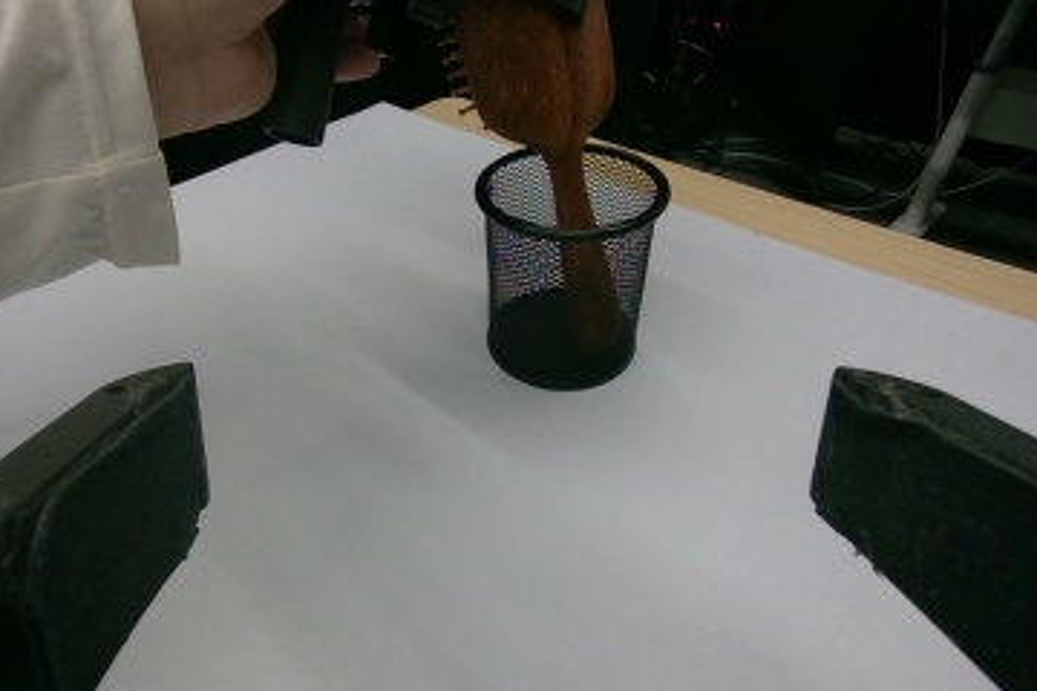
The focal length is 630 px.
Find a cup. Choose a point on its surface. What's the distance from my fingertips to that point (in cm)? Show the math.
Where the fingertips would meet: at (500, 381), depth ≈ 11.2 cm
Cup: at (560, 344), depth ≈ 31.2 cm
Ahead = object depth - fingertip depth = 31.2 - 11.2 = 20.0 cm
Right of the fingertips ≈ 4.6 cm
Down from the fingertips ≈ -0.7 cm
Total distance = sqrt(ahead^2 + right^2 + down^2) = sqrt(20.0^2 + 4.6^2 + (-0.7)^2) = 20.5 cm
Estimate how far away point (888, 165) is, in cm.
177.5
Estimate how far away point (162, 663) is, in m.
0.235
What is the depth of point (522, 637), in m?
0.234
